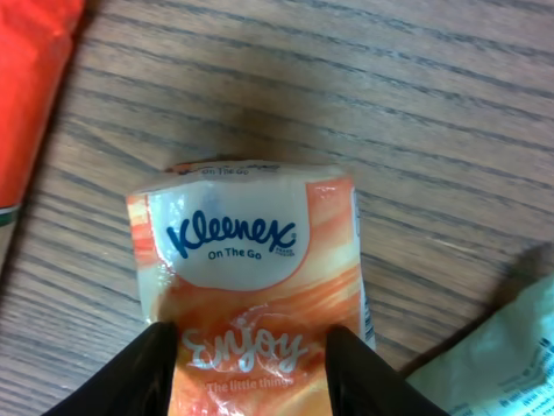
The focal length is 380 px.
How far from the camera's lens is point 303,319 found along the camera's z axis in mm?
87

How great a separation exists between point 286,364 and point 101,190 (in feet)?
0.231

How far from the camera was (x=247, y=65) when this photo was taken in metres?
0.101

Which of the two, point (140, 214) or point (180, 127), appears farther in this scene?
point (180, 127)

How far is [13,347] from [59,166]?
0.064 metres

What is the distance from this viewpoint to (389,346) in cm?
11.9

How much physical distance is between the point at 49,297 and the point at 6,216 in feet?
0.107

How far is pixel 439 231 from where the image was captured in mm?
111

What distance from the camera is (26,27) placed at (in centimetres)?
7.8

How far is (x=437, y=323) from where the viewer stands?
11.8cm

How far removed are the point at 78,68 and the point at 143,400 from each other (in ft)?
0.283

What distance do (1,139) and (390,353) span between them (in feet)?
0.402

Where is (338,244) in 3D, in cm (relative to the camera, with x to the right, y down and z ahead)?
(1.3, 0.8, 8.5)

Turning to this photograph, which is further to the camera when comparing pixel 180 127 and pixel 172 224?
pixel 180 127

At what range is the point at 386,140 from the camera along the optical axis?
0.106 meters

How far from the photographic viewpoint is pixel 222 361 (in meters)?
0.088

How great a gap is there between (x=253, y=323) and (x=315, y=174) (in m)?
0.037

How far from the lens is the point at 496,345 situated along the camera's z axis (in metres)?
0.106

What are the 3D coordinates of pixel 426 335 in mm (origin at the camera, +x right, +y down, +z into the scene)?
(45, 39, 118)

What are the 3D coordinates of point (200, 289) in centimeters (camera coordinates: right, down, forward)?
(-1.7, 1.8, 8.4)
